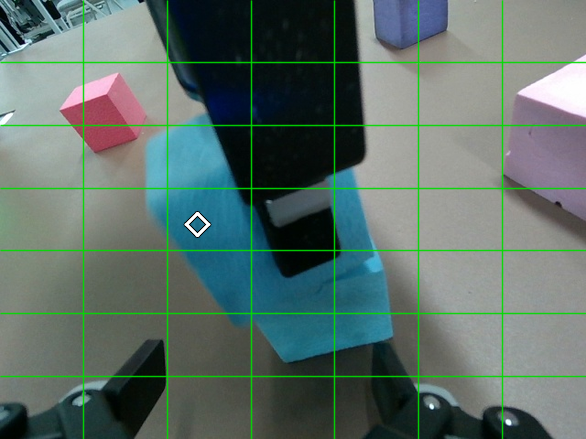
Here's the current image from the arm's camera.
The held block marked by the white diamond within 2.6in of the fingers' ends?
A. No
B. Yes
A
